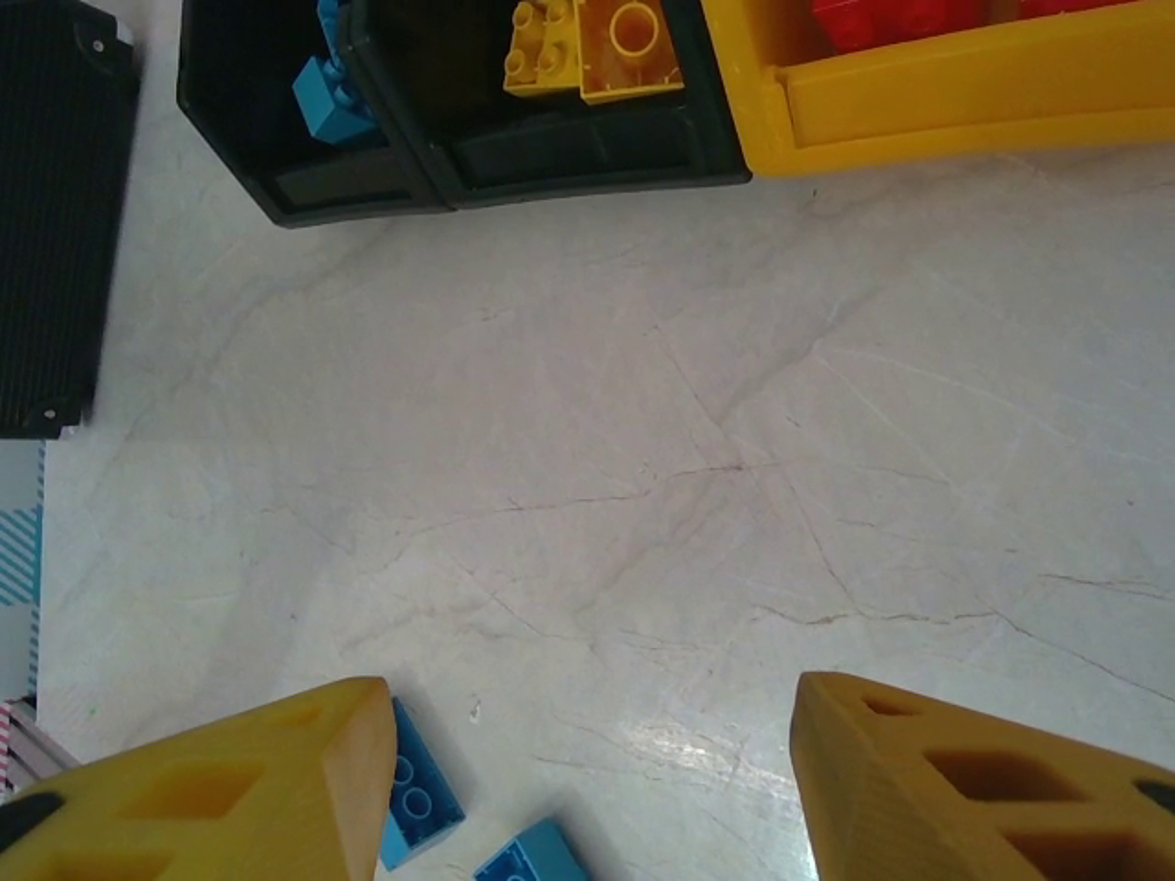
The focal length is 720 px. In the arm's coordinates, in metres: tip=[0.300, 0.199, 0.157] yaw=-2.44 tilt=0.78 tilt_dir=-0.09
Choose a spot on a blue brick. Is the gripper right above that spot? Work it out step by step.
Blue brick: at (331, 92)
Going straight down, the gripper lands at: (873, 587)
Error right in the image ~ -0.209 m
Error up in the image ~ 0.205 m
Image right, in the arm's axes = (cos(yaw), sin(yaw)) = (cos(-2.44), sin(-2.44)) = (-0.764, -0.645)
Image up, in the arm's axes = (-sin(yaw), cos(yaw)) = (0.645, -0.764)
Move = error right * image right + error up * image up = -0.209 * (-0.764, -0.645) + 0.205 * (0.645, -0.764) = (0.292, -0.022) m
Target = tip + move = (0.300, 0.199) + (0.292, -0.022) = (0.592, 0.177) m
Length of the move = sqrt(0.292**2 + (-0.022)**2) = 0.293 m
Lined up (within 0.02 m)? 0.293 >= 0.02, so no
